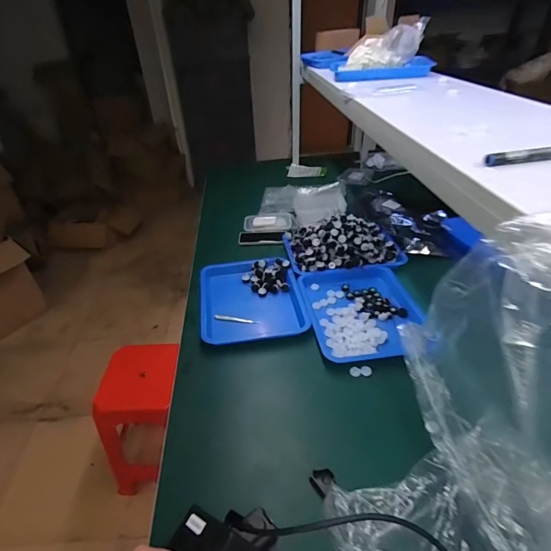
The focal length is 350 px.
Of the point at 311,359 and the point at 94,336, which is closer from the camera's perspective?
the point at 311,359

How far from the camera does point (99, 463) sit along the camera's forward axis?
3.739ft

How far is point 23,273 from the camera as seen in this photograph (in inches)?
51.68

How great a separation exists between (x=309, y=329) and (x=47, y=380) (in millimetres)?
1170

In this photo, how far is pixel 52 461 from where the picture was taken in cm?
107.0

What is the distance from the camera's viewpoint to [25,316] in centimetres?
140.3

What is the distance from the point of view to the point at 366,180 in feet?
4.909

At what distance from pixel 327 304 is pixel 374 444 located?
0.338 meters

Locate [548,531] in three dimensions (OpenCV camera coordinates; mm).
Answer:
(381, 359, 493)

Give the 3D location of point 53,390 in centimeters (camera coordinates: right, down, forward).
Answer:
(-90.1, 46.8, 134.8)

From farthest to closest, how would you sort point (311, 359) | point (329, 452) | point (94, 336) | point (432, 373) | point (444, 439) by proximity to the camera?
point (94, 336) → point (311, 359) → point (329, 452) → point (444, 439) → point (432, 373)

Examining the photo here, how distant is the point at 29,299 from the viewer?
1386 mm

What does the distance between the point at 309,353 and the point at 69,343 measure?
1.157 metres

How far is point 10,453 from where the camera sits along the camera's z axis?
97.8 centimetres

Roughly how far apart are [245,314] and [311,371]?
0.748 feet

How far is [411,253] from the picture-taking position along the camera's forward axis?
101.9 centimetres

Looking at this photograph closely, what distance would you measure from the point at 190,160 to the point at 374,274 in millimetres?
2017

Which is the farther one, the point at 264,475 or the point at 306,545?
the point at 264,475

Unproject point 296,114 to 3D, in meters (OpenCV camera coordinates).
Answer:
(0.085, -0.658, 1.524)

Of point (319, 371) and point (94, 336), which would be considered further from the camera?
point (94, 336)

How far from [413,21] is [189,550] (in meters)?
1.231

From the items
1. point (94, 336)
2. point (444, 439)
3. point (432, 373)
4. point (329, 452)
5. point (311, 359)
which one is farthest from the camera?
point (94, 336)

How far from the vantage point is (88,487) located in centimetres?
111.6
